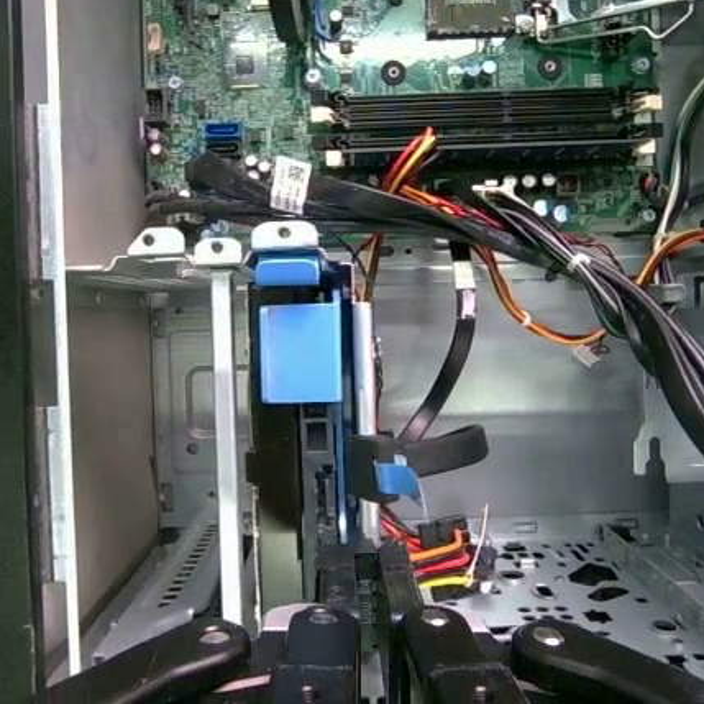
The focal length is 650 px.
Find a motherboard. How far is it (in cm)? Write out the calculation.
Location: (315, 40)
Edges: (145, 74), (653, 74)
Span in the image = 653 − 145 = 508 px
Real span ≈ 24.3 cm
Distance = focal length × real span ÷ span in the image = 650 × 24.3 ÷ 508 = 31.1 cm
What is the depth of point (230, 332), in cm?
17.6
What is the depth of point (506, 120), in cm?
30.3
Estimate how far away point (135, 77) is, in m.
0.305
